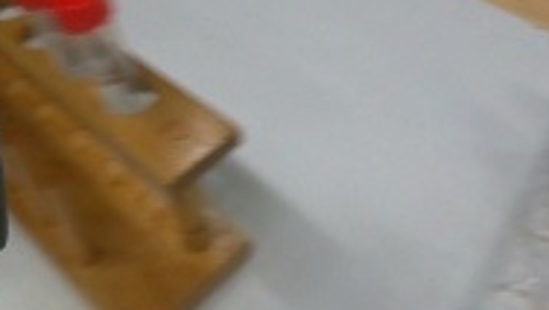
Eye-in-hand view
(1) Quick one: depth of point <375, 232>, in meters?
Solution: 0.305 m
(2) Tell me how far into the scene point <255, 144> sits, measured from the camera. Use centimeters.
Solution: 34.1 cm
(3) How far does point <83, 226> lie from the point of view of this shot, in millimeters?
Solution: 262 mm
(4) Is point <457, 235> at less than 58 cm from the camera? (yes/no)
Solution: Yes
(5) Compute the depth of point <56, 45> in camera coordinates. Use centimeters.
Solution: 24.5 cm
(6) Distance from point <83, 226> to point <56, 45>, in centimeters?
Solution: 7.5 cm
